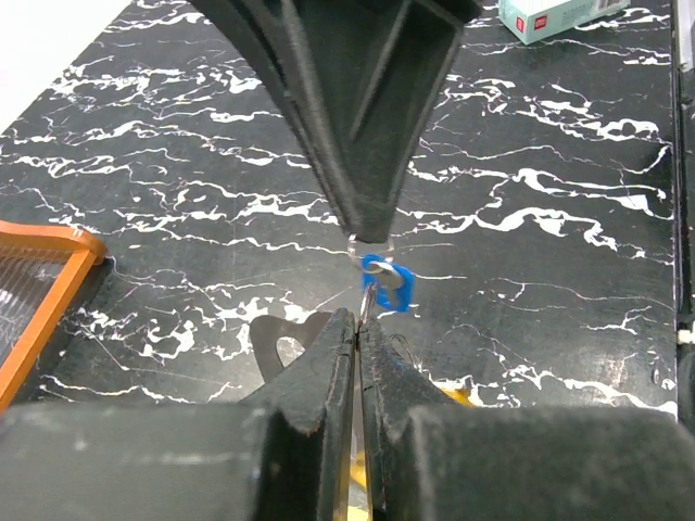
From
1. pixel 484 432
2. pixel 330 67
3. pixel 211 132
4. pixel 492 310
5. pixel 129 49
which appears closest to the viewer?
pixel 484 432

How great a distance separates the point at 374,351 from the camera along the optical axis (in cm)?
10.6

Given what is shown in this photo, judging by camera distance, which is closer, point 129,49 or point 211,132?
point 211,132

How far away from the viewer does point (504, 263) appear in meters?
0.33

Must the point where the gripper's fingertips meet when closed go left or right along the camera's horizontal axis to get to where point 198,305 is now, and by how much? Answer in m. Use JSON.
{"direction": "left", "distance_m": 0.117}

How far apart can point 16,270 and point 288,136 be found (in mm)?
268

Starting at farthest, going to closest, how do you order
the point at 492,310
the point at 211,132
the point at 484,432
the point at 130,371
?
the point at 211,132
the point at 130,371
the point at 492,310
the point at 484,432

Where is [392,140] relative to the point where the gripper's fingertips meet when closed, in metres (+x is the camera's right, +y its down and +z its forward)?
(0.013, -0.061, 0.015)

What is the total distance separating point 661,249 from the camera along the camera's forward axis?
305mm

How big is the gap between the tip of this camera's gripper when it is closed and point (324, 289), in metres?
0.20

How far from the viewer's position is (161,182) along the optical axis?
45.5 centimetres

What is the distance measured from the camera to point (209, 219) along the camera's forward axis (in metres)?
0.41

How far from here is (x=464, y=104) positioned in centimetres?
42.6

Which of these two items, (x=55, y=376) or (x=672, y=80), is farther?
(x=672, y=80)

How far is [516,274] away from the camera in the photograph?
31.8 cm

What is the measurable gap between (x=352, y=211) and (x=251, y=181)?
287mm

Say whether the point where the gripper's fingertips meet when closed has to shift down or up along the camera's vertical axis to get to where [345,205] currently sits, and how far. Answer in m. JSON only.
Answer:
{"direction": "up", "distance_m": 0.038}

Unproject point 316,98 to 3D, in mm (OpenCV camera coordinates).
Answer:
(-9, -51, 148)

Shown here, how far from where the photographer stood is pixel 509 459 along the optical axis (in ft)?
0.10

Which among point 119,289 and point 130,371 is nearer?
point 130,371

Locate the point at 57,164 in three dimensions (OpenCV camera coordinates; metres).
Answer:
(-0.311, -0.103, 0.512)

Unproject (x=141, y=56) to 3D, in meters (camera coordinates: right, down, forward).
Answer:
(-0.263, -0.261, 0.609)

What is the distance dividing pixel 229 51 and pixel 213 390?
42.2 centimetres

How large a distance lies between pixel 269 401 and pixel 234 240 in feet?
1.08

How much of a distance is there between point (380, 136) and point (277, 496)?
0.14 meters

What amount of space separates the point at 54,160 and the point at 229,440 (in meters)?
0.59

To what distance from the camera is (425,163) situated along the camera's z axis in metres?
0.40
